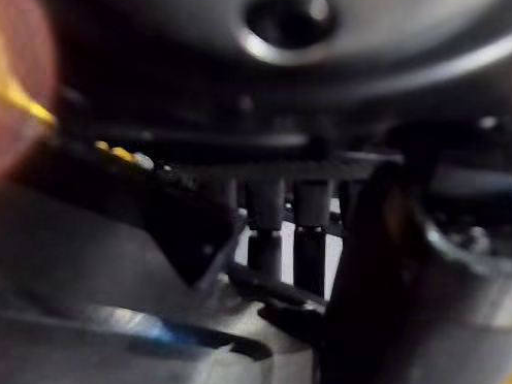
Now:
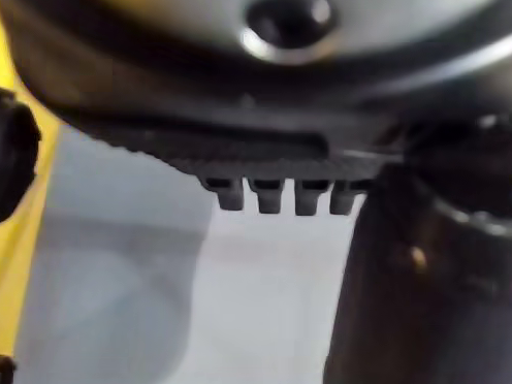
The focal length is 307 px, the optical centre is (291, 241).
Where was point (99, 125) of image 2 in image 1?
on the gripper
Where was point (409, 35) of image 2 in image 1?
moved
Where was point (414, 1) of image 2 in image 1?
moved
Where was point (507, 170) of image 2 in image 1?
on the gripper
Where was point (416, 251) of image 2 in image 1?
moved
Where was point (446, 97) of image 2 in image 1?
on the gripper
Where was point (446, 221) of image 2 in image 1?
moved
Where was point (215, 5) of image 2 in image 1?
moved
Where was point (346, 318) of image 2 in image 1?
on the gripper
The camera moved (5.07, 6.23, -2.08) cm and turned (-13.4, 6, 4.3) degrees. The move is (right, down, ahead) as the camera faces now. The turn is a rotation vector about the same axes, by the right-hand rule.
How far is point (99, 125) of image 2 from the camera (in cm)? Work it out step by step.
Same point in image 1: it moves with the camera, so can't triangulate
Estimated depth ≈ 5.2 cm
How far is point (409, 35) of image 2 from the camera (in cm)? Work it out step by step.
Same point in image 1: it moved, so can't triangulate
Estimated depth ≈ 4.2 cm
